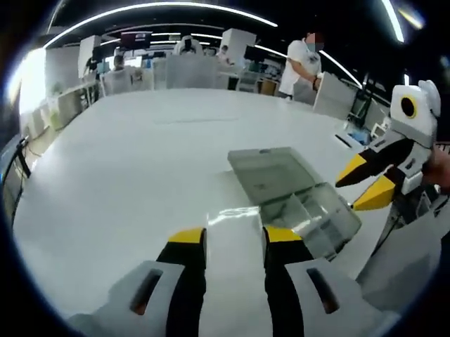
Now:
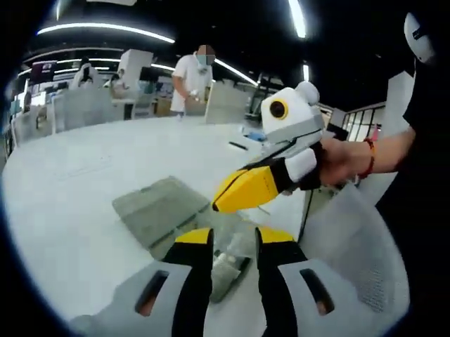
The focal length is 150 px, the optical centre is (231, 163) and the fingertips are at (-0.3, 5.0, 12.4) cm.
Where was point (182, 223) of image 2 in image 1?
[299, 191]
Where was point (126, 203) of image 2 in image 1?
[242, 157]
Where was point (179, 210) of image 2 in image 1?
[296, 179]
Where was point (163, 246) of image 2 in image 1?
[275, 206]
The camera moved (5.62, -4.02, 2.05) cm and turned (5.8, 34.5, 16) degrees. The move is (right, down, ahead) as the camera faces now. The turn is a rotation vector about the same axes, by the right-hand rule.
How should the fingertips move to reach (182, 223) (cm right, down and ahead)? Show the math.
Match in image 1: (299, 191)
Lens distortion: too large to triangulate
Depth by eye ≈ 21.5 cm
Right of the camera ≈ -7.8 cm
Down from the camera ≈ 9.6 cm
From the fingertips = (right, down, depth) - fingertips = (-7.8, 9.6, 21.5) - (-0.3, 5.0, 12.4) = (-7.5, 4.6, 9.1) cm
If I closed now, would that point be between the fingertips? no
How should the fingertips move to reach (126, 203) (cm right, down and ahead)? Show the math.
Match in image 1: (242, 157)
Lens distortion: too large to triangulate
Depth by eye ≈ 21.8 cm
Right of the camera ≈ -19.5 cm
Down from the camera ≈ 7.4 cm
From the fingertips = (right, down, depth) - fingertips = (-19.5, 7.4, 21.8) - (-0.3, 5.0, 12.4) = (-19.2, 2.4, 9.4) cm
If I closed now, would that point be between the fingertips? no
